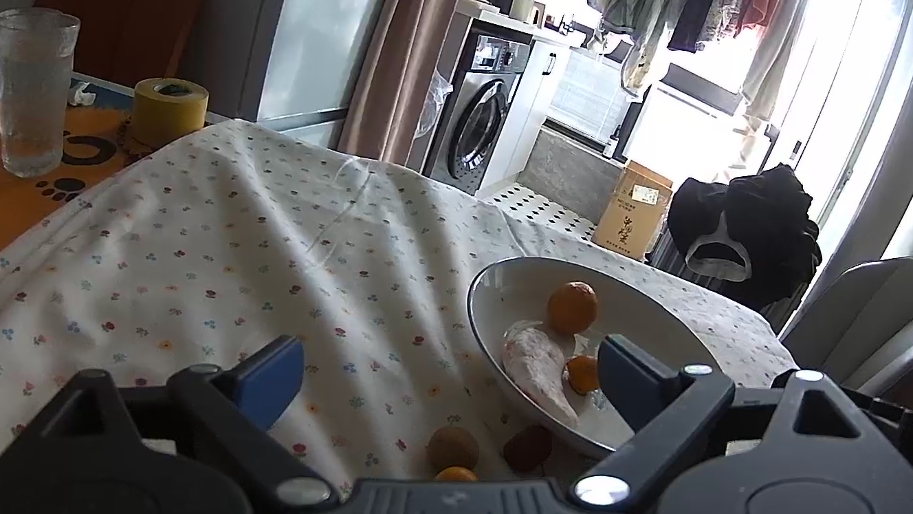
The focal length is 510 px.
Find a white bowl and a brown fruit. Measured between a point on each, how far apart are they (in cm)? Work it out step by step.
White bowl: pixel (507, 293), depth ~ 36.8 cm
Brown fruit: pixel (571, 305), depth ~ 36.5 cm
Gap across the image ~ 4.9 cm
Depth gap = 36.8 - 36.5 = 0.3 cm
Straight-line distance = sqrt(gap across the image**2 + depth gap**2) = sqrt(4.9**2 + 0.3**2) = 4.9 cm
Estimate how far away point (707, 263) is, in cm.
118.1
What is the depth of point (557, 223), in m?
2.61
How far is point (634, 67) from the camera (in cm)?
197.5
